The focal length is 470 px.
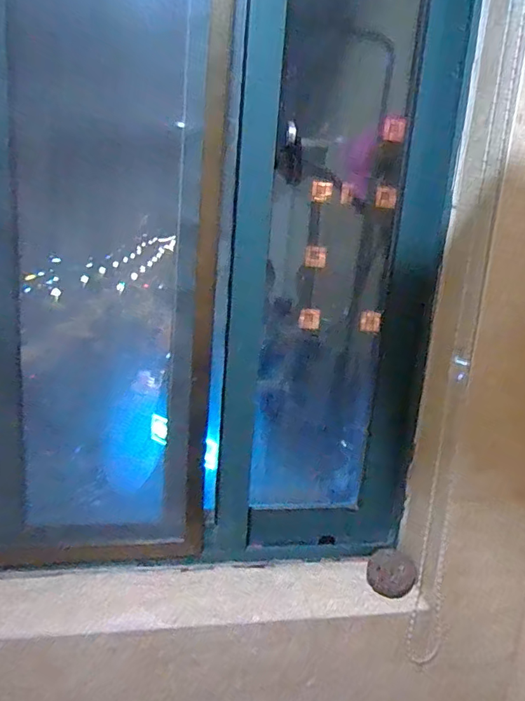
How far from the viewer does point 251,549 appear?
0.855 metres

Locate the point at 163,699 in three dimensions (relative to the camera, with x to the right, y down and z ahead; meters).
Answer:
(-0.146, 0.516, 0.730)

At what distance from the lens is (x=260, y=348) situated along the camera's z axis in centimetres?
79.1

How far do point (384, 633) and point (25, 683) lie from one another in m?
0.521

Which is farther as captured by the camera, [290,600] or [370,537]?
[370,537]

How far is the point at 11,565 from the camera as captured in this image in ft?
2.504

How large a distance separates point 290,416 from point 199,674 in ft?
1.347

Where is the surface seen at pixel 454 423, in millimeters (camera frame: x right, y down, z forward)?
(288, 109, 708)

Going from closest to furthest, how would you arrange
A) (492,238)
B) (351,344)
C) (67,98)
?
1. (492,238)
2. (67,98)
3. (351,344)

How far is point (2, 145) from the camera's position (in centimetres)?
62.2

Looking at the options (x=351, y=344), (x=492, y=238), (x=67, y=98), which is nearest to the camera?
(x=492, y=238)

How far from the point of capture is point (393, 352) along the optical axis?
0.889 m

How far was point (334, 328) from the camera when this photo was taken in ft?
2.774

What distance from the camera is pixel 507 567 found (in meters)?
0.771

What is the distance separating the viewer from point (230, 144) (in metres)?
0.669

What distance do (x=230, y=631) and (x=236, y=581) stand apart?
0.079m

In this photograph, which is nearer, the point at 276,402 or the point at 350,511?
the point at 276,402

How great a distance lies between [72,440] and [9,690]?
13.33 inches

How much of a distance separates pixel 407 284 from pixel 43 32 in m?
0.689

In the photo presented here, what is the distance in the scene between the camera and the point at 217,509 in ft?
2.708

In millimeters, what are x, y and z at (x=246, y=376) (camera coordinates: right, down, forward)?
(-27, 42, 792)

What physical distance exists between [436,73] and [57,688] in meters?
1.055
